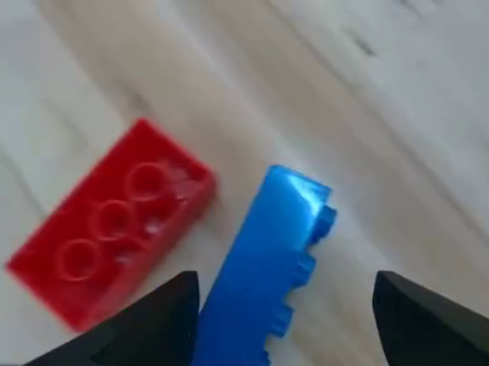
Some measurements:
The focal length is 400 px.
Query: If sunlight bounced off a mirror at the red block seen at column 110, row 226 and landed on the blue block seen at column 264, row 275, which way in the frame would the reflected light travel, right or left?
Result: right
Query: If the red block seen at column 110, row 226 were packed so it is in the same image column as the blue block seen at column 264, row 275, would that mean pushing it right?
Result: yes
